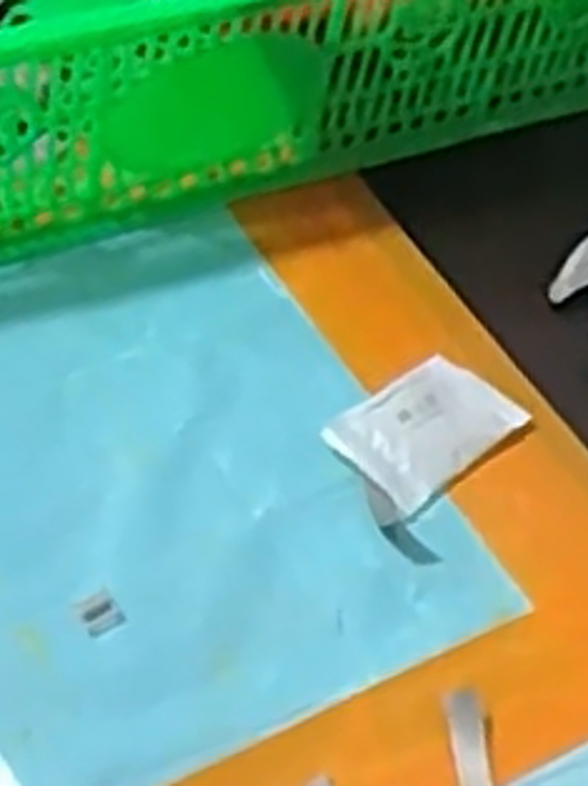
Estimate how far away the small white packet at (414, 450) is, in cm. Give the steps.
Edge pixels: (377, 523), (520, 406)
True span ≈ 6.1 cm
Span in the image = √((520 − 377)² + (523 − 406)²) = 185 px
Focal length ≈ 1490 px
Distance = focal length × true span ÷ span in the image = 1490 × 6.1 ÷ 185 = 49.1 cm
